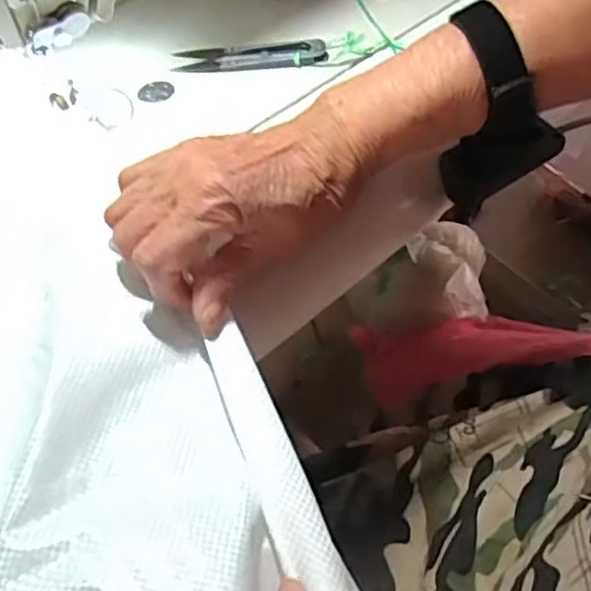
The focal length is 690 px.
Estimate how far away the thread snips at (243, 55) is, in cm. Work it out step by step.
Edge pixels: (179, 64), (328, 51)
Physical size ≈ 9.6 cm
Size in pixels = √((328 − 179)² + (64 − 51)²) = 150 px
Depth = focal length × physical size / size in pixels = 690 × 9.6 / 150 = 44.2 cm
